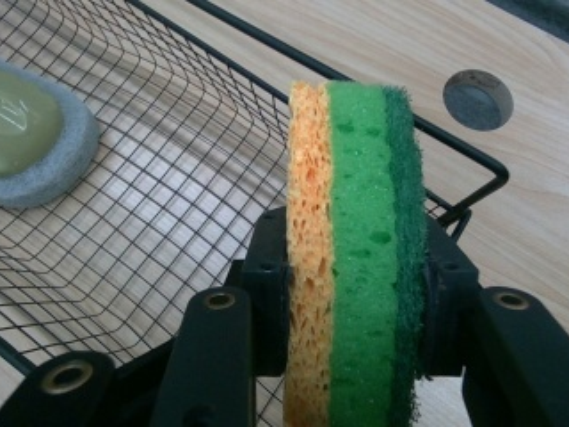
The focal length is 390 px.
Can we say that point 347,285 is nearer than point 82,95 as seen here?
Yes

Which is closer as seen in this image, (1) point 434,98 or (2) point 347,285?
(2) point 347,285

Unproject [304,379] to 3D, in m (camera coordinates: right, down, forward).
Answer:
(0.004, 0.032, 0.074)

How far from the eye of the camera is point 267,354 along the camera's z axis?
3.07 inches

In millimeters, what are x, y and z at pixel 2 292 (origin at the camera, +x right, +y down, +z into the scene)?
(-157, 44, 226)

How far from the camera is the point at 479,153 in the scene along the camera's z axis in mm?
114

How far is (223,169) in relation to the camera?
0.25 metres

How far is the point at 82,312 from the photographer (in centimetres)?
22.3

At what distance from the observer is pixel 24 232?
9.32 inches

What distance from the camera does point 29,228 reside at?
0.24 metres

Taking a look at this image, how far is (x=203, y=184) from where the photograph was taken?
24.4 cm

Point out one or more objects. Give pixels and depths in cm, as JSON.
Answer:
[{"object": "sponge", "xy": [358, 258], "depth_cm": 7.3}]

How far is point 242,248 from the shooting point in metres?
0.23

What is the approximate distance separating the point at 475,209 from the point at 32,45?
317 mm

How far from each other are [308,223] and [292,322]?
20mm

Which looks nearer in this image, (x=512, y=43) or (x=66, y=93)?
(x=66, y=93)

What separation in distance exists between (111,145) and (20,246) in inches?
3.08
